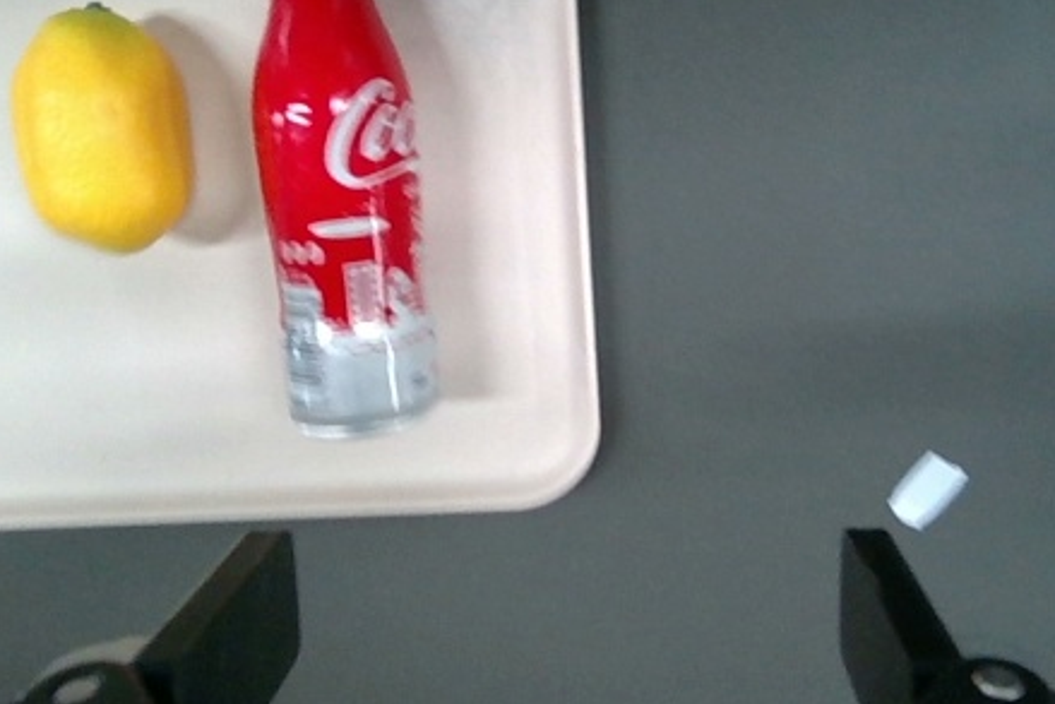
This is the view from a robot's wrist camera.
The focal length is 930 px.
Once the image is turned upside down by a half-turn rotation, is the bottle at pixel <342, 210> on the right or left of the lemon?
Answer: left
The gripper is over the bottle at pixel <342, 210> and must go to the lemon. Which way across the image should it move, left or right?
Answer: left
